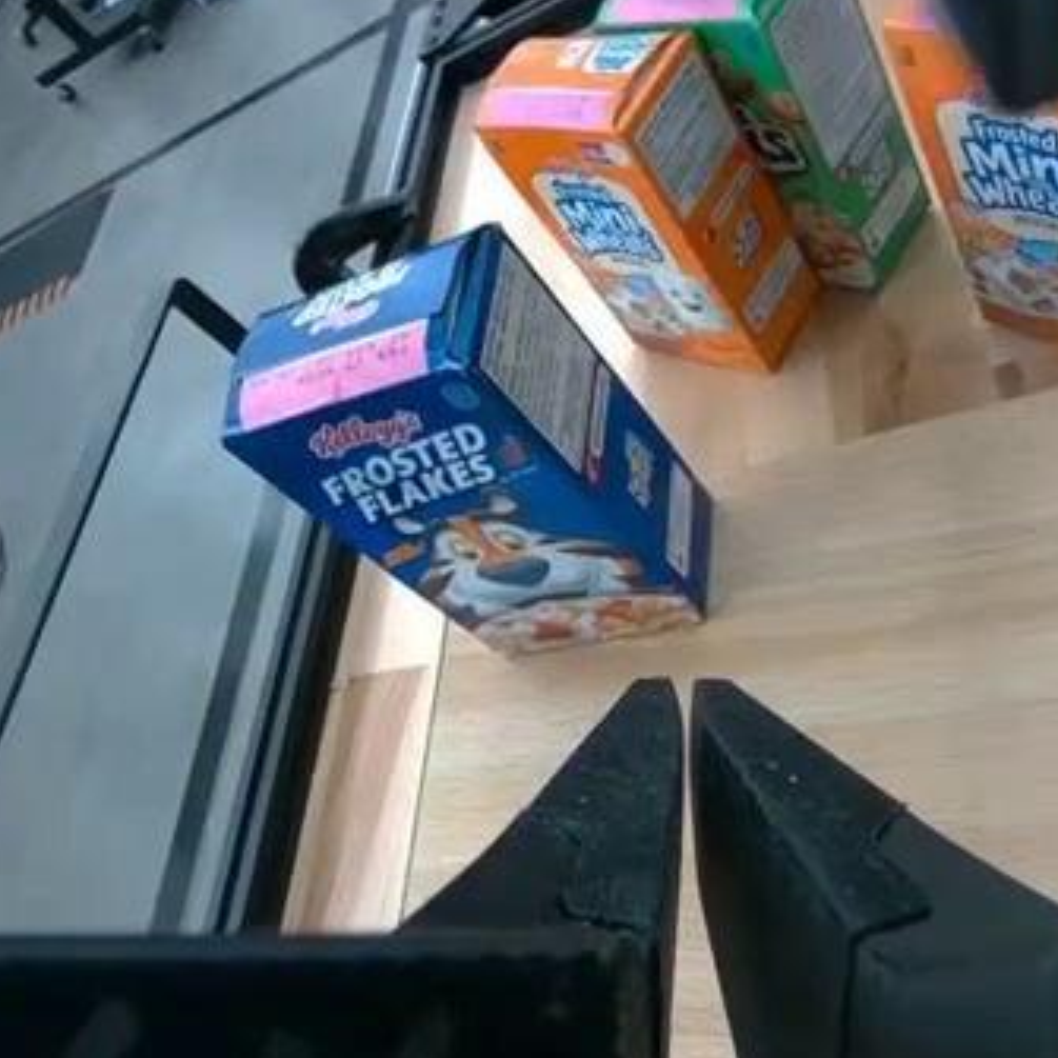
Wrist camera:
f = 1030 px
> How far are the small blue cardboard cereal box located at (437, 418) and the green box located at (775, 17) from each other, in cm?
16.9 cm
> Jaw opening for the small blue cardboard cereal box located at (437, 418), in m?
0.079 m
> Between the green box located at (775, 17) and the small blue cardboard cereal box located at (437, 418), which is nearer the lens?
The small blue cardboard cereal box
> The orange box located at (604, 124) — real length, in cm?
13.4 cm
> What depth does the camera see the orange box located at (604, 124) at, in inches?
11.9 in
